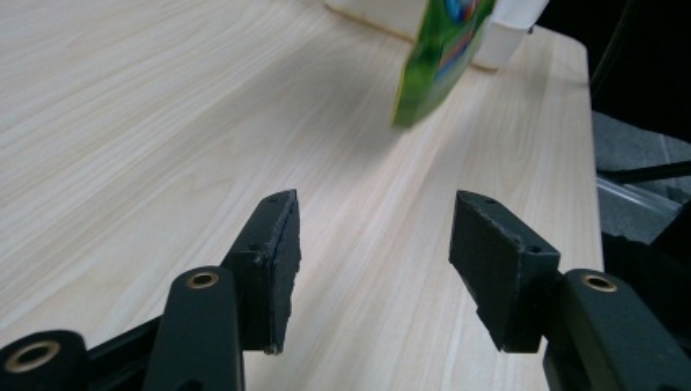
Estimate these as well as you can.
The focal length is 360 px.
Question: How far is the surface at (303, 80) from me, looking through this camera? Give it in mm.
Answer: Its depth is about 302 millimetres.

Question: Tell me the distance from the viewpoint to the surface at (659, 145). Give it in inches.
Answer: The surface at (659, 145) sits about 60 inches away.

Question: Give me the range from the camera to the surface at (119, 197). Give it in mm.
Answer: Approximately 198 millimetres.

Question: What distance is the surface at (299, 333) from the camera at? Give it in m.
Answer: Depth: 0.17 metres.

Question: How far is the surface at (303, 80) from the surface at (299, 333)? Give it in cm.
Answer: My estimate is 21 centimetres.

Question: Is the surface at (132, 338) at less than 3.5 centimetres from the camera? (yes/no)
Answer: no

